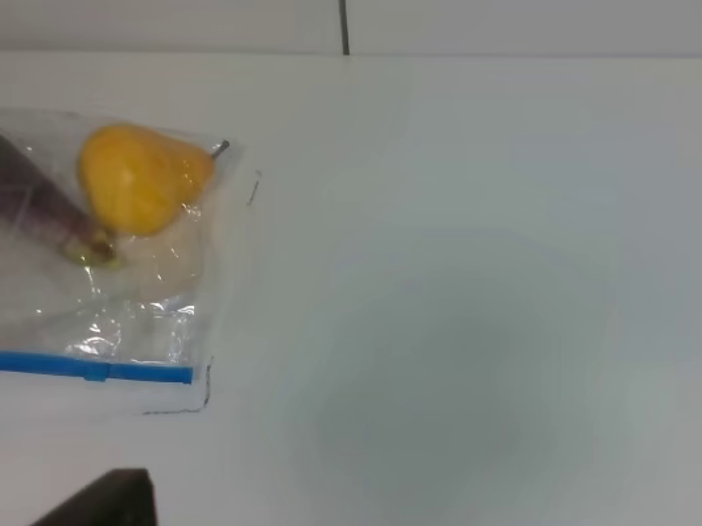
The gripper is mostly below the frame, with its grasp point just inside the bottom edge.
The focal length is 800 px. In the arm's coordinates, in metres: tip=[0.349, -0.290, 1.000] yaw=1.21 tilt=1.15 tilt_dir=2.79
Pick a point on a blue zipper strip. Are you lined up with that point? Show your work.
Blue zipper strip: pixel (13, 361)
Spot straight below the gripper: below the picture
Error right in the picture ≈ -0.227 m
Error up in the picture ≈ 0.238 m
Picture right, in the arm's axes = (cos(yaw), sin(yaw)) = (cos(1.21), sin(1.21)) = (0.353, 0.936)
Picture up, in the arm's axes = (-sin(yaw), cos(yaw)) = (-0.936, 0.353)
Move = error right × picture right + error up × picture up = -0.227 × (0.353, 0.936) + 0.238 × (-0.936, 0.353) = (-0.303, -0.128) m
Goal = tip + move = (0.349, -0.290) + (-0.303, -0.128) = (0.046, -0.418) m
Distance to move = √((-0.303)² + (-0.128)²) = 0.329 m
Lined up (within 0.02 m)? 0.329 ≥ 0.02, so no
